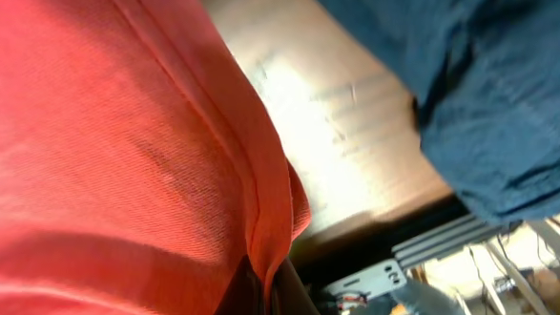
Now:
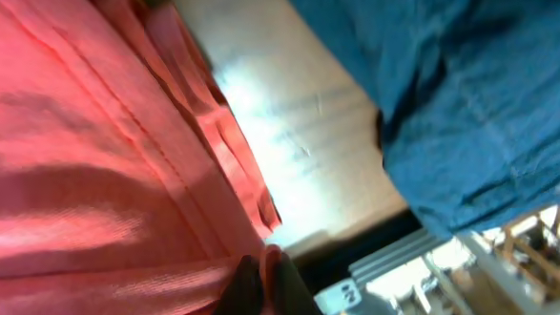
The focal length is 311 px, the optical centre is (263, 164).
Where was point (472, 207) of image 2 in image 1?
[520, 191]
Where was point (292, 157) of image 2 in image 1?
[331, 139]
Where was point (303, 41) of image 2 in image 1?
[334, 35]
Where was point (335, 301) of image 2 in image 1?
[378, 280]
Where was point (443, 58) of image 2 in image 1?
[470, 43]
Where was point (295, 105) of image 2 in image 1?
[330, 92]
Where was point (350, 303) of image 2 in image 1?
[395, 284]
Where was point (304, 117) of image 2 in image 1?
[340, 104]
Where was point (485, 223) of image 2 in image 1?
[538, 209]
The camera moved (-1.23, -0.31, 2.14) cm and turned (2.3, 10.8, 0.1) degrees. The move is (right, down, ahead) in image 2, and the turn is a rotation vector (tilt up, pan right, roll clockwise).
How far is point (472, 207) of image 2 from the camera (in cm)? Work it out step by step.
Same point in image 1: (520, 191)
Lens distortion: small
With the camera's turn undone = (520, 191) rotated by (-2.3, -10.8, -0.1) degrees = (435, 199)
Shift in x = 435 − 472 = -37 px
Pixels from centre = 435 − 263 = 172 px
Depth = (focal length × move right − pixels from centre × move ahead) / shift = (311 × (-1.23) − 172 × 2.14) / (-37) = (-382.53 − 368.08) / (-37) = -750.61 / (-37) = 20.3 cm
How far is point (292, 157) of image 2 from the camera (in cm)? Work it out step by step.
Same point in image 1: (331, 139)
Lens distortion: small
With the camera's turn undone = (331, 139) rotated by (-2.3, -10.8, -0.1) degrees = (271, 152)
Shift in x = 271 − 292 = -21 px
Pixels from centre = 271 − 263 = 8 px
Depth = (focal length × move right − pixels from centre × move ahead) / shift = (311 × (-1.23) − 8 × 2.14) / (-21) = (-382.53 − 17.12) / (-21) = -399.65 / (-21) = 19.0 cm
